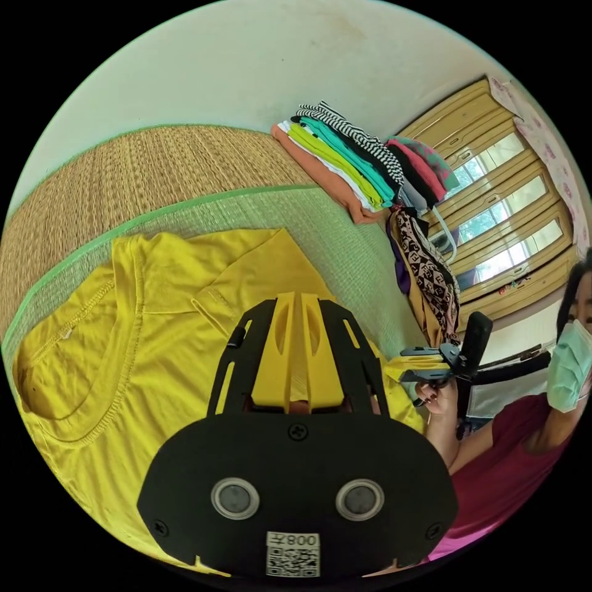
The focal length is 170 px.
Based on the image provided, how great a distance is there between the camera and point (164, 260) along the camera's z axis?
161 mm

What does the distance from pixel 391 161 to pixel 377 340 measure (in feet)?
1.429

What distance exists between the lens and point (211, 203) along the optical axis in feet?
0.754

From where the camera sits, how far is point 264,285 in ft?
0.763

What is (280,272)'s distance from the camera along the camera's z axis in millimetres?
256

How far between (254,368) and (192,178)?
326mm

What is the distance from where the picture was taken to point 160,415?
11.7 cm

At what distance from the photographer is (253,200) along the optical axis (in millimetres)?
280

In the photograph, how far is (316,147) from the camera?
36.9 cm

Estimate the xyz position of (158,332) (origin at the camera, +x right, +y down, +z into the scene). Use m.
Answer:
(-0.143, 0.032, 0.142)

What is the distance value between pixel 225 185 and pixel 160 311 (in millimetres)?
245

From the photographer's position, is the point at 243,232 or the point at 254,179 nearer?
the point at 243,232

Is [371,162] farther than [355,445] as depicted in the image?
Yes

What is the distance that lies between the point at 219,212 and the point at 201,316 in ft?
0.547

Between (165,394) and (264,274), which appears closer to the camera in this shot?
(165,394)

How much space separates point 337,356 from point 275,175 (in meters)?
0.431

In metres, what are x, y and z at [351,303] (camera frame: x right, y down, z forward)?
(0.105, 0.003, 0.335)

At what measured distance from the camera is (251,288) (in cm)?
21.8

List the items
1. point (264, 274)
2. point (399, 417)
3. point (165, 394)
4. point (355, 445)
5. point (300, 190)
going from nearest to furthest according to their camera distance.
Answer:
point (355, 445), point (165, 394), point (264, 274), point (399, 417), point (300, 190)

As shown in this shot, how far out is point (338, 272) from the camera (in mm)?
345

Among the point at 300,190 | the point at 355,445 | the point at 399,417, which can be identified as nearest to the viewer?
the point at 355,445

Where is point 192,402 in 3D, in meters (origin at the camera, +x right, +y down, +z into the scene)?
(-0.109, 0.104, 0.141)

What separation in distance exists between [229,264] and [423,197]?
1.121 metres
